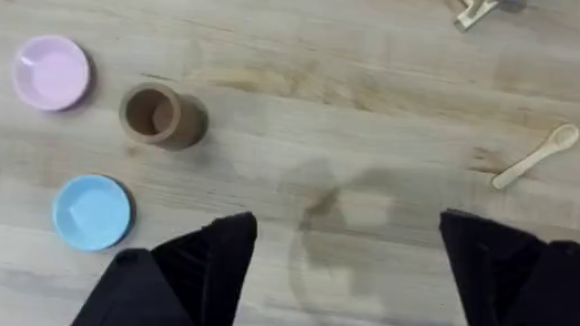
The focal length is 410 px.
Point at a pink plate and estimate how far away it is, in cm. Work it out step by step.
Pixel: (51, 72)
Edge pixels: (12, 73), (92, 73)
Span in pixels = 92 - 12 = 80 px
Actual span ≈ 8.3 cm
Depth = focal length * actual span / span in pixels = 410 * 8.3 / 80 = 42.5 cm
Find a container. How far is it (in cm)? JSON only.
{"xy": [161, 118], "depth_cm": 42.2}
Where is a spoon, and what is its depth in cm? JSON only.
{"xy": [536, 156], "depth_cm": 44.3}
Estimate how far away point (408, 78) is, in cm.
44.3
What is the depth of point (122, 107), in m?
0.379
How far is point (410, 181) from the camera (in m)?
0.442
